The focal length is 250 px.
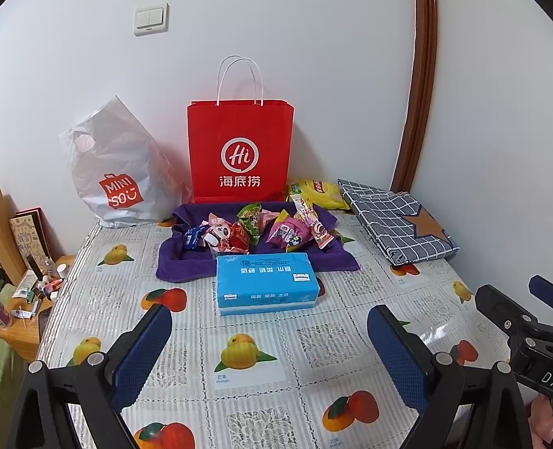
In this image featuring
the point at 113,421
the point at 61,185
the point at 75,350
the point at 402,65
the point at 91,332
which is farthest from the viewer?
the point at 402,65

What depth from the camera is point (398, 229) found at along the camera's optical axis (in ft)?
1.923

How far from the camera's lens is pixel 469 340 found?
0.324 m

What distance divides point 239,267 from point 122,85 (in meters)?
0.551

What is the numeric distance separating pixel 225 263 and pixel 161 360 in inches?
7.15

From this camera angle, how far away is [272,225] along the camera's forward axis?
1.686 ft

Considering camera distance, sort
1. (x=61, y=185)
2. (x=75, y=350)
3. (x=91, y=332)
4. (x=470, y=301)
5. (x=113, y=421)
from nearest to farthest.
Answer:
(x=113, y=421) < (x=75, y=350) < (x=91, y=332) < (x=470, y=301) < (x=61, y=185)

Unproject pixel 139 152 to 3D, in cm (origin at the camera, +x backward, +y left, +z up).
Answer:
(-43.9, 28.2, 15.3)

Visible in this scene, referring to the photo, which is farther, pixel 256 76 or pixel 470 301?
pixel 256 76

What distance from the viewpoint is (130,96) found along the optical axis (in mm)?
489

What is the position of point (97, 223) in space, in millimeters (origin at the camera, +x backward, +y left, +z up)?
(-534, 476, 10)

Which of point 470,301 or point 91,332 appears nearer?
point 91,332

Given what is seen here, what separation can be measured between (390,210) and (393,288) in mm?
310

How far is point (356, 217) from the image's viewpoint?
0.648 meters

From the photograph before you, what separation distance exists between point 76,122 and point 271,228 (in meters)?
0.621

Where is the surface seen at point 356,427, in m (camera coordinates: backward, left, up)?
(-0.223, -0.105, -0.258)

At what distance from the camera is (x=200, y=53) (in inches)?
19.00

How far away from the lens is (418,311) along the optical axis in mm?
393

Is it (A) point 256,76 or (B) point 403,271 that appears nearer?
(B) point 403,271

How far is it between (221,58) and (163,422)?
0.725 meters

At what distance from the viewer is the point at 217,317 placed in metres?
0.362

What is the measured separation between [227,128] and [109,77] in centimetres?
37.1

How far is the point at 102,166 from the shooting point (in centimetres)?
40.8
